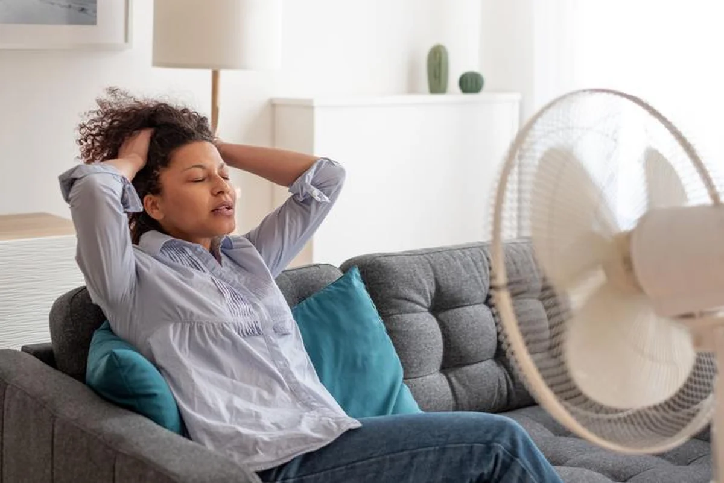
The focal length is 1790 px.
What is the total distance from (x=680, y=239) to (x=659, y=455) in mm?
1941

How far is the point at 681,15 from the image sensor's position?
253 inches

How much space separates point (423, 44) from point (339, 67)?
540mm

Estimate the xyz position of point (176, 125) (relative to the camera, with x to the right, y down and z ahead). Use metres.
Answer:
(-0.36, -0.22, 3.42)

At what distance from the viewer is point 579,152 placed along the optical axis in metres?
2.10

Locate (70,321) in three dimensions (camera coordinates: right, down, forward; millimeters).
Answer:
(-536, 146, 3281)

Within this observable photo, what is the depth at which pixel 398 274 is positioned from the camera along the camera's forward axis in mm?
3888

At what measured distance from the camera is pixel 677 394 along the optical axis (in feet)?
7.00

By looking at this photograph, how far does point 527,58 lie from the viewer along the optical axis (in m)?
7.24

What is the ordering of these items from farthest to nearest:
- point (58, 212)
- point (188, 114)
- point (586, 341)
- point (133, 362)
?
point (58, 212), point (188, 114), point (133, 362), point (586, 341)

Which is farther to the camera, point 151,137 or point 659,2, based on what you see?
point 659,2

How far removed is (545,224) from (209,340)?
3.90 feet

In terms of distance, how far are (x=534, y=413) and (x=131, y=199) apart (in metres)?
1.33

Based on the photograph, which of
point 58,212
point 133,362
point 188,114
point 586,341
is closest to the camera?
point 586,341

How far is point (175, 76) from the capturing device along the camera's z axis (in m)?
6.07

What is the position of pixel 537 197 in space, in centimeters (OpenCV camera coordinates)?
(20, -5, 205)

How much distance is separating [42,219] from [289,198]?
5.88 feet

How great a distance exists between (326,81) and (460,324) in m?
2.88

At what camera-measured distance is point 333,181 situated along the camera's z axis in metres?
3.70

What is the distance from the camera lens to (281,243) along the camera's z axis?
11.7ft

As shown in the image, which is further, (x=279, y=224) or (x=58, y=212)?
(x=58, y=212)

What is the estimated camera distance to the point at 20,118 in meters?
5.58

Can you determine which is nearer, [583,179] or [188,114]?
[583,179]
